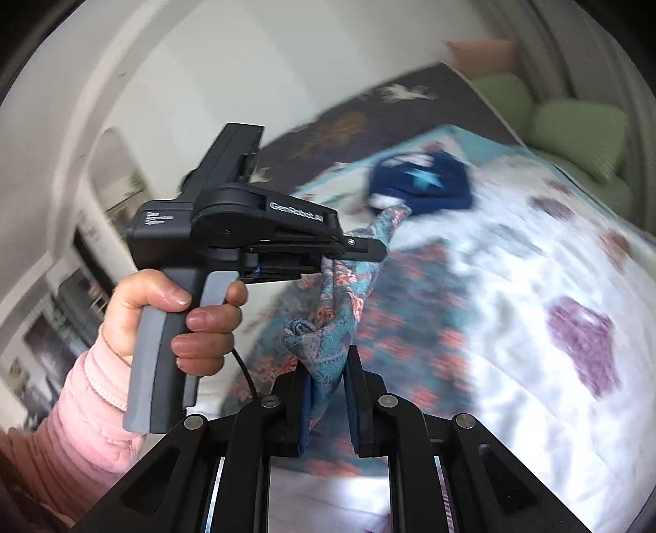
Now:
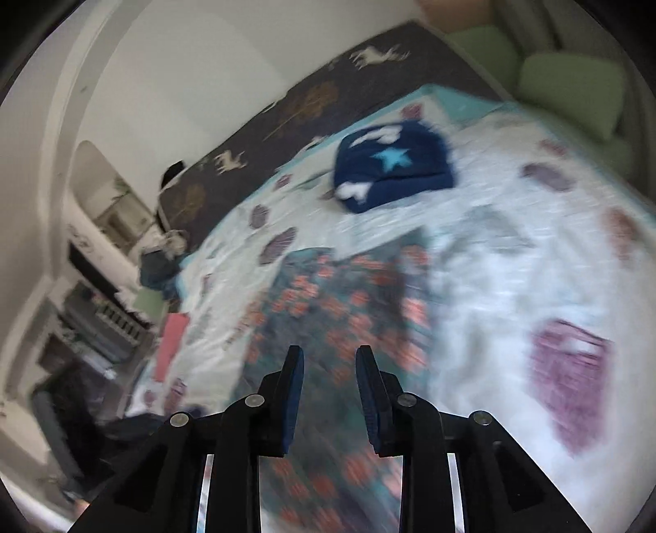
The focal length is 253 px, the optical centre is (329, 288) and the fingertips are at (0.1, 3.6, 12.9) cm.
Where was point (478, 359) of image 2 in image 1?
[508, 322]
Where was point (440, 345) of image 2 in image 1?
[475, 312]
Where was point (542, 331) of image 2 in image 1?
[555, 307]
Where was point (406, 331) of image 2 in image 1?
[444, 303]
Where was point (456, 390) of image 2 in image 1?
[494, 342]
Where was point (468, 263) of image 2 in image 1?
[490, 261]
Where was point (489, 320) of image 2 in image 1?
[513, 297]
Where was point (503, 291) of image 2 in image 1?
[522, 280]
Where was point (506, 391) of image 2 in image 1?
[534, 344]
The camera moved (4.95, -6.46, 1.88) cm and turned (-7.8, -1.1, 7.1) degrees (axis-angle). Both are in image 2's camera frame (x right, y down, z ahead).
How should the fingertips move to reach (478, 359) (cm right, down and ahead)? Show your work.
Same point in image 1: (508, 322)
Lens distortion: too large to triangulate
Depth ≈ 15.4 cm
Right of the camera ≈ 10.7 cm
Down from the camera ≈ 5.1 cm
Offset = (right, down, depth) - fingertips = (10.7, 5.1, 15.4) - (0.1, 3.6, 12.9) = (10.6, 1.5, 2.5) cm
If I closed now, would that point be between the fingertips? no
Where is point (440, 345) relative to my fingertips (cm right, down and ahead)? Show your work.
Same point in image 1: (475, 312)
Lens distortion: noticeable, but triangulation still works here
Corrected for the turn = (475, 312) rotated by (7.8, 1.1, -7.1) degrees = (481, 259)
Shift in y = 259 - 345 = -86 px
Pixels from centre = 259 - 288 = -29 px
Depth = (focal length · move down - pixels from centre · move ahead) / shift = (253 · (-6.46) - (-29) · 1.88) / (-86) = (-1634.38 - (-54.52)) / (-86) = -1579.86 / (-86) = 18.4 cm
Right of the camera ≈ 8.8 cm
Down from the camera ≈ 4.5 cm
Offset = (right, down, depth) - fingertips = (8.8, 4.5, 18.4) - (0.1, 3.6, 12.9) = (8.7, 0.9, 5.5) cm
If I closed now, would that point be between the fingertips? no
